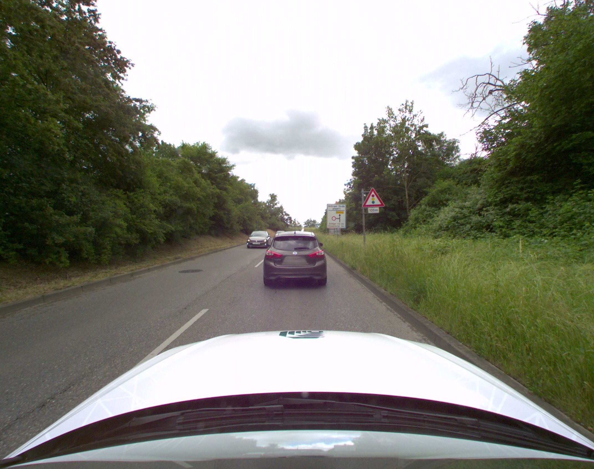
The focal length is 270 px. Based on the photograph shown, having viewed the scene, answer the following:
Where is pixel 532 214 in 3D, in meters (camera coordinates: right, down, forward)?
(9.49, -0.80, 10.81)

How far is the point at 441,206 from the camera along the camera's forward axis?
21.4 m

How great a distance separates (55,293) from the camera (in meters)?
6.13

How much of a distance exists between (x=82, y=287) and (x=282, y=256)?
5.10 metres

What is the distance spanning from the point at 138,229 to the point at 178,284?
6.45 meters

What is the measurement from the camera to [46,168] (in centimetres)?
858

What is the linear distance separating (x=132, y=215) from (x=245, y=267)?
17.0 feet

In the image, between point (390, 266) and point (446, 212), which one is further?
point (446, 212)

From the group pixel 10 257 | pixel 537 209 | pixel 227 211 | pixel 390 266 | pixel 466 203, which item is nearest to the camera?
pixel 390 266

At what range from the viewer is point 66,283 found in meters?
6.91

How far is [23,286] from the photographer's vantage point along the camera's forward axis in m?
6.83

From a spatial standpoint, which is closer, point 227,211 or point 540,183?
point 540,183

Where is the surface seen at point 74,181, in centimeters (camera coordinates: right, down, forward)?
(-752, -177, 906)

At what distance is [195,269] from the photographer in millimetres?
10851

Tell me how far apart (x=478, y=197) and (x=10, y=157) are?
18624 millimetres

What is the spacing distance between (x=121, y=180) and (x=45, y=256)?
481 cm

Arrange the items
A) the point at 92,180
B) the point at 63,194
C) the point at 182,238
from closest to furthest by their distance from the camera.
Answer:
1. the point at 63,194
2. the point at 92,180
3. the point at 182,238

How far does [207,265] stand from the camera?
11.6 metres

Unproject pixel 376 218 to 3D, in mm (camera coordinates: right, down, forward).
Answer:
(9087, -1799, 30864)

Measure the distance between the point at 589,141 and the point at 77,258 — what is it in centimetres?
1900

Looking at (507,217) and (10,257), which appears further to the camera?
(507,217)

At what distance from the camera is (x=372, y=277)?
7.50m

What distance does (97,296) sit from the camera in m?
6.30
